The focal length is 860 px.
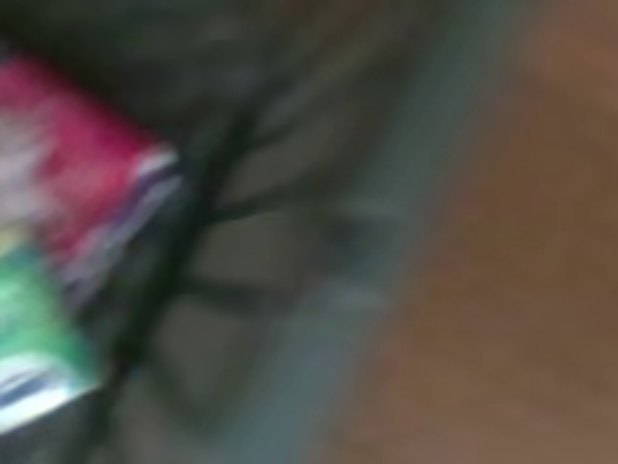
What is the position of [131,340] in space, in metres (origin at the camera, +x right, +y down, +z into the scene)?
(-0.086, 0.052, 0.419)

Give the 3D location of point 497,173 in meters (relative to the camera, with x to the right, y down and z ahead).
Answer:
(0.108, -0.034, 0.493)

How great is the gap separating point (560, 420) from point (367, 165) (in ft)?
1.138

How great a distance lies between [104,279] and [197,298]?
0.328 feet

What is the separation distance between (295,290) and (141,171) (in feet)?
0.660

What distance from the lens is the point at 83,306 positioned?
16.55 inches

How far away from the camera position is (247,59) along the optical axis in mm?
437

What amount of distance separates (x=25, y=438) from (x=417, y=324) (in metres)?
0.210

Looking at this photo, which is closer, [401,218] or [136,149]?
[401,218]

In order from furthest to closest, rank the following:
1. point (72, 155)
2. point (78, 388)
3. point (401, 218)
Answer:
1. point (72, 155)
2. point (78, 388)
3. point (401, 218)

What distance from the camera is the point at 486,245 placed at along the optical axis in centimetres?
48.9

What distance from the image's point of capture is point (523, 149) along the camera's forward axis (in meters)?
0.497

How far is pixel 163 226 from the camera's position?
42.7cm

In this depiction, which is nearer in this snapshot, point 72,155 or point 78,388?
point 78,388

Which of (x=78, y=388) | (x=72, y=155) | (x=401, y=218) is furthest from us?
(x=72, y=155)

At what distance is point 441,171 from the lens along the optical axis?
18.9cm

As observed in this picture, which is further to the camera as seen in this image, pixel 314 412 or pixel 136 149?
pixel 136 149

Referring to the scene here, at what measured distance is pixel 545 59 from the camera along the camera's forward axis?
504 mm

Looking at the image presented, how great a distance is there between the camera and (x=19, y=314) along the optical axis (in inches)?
13.35

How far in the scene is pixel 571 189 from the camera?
500mm

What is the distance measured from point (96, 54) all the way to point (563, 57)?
0.270 metres

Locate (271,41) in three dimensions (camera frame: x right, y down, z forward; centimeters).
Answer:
(-1.9, -9.6, 42.9)

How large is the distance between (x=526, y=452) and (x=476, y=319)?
0.078m
